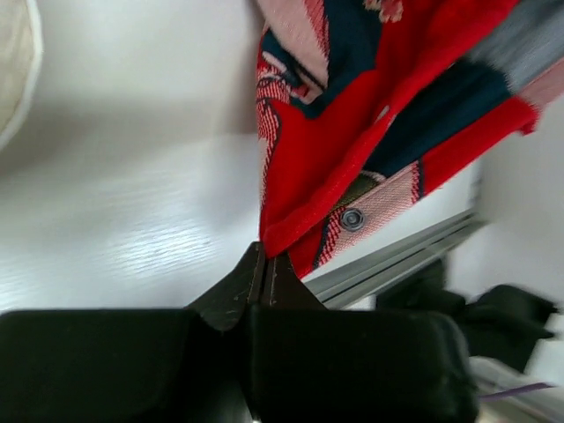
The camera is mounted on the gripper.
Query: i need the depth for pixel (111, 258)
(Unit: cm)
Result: It's 18.5 cm away.
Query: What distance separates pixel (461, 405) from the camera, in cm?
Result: Around 2.9 cm.
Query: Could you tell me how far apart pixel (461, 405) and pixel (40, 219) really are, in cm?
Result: Best guess: 18.2 cm.
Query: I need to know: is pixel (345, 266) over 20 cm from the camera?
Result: Yep
